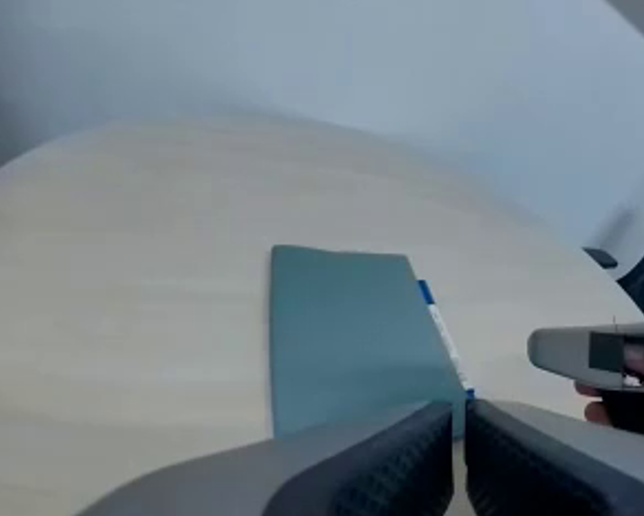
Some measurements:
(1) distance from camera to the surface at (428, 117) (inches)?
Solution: Roughly 30.4 inches.
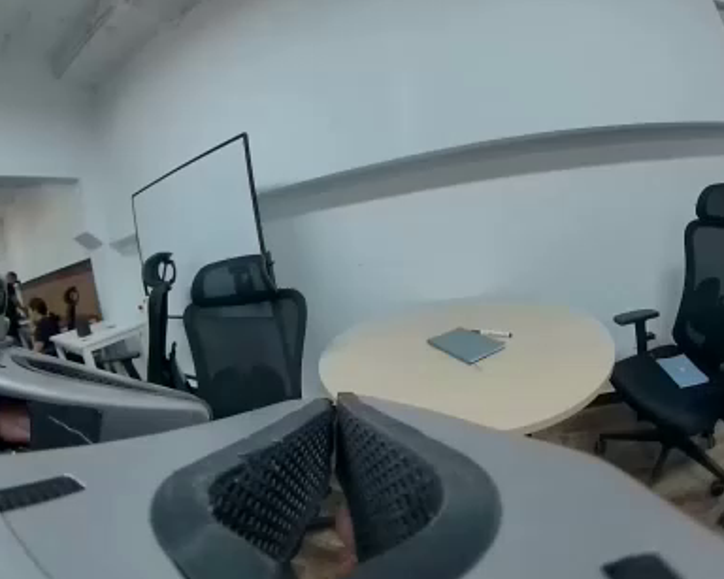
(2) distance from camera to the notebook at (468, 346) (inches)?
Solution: Roughly 36.4 inches.
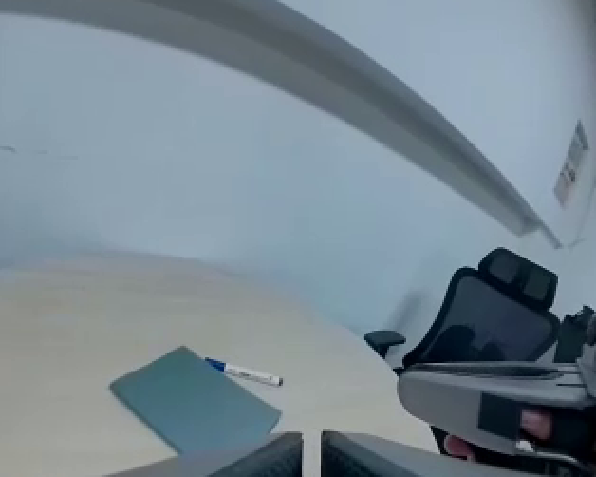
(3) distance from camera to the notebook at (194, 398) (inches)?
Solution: Roughly 14.9 inches.
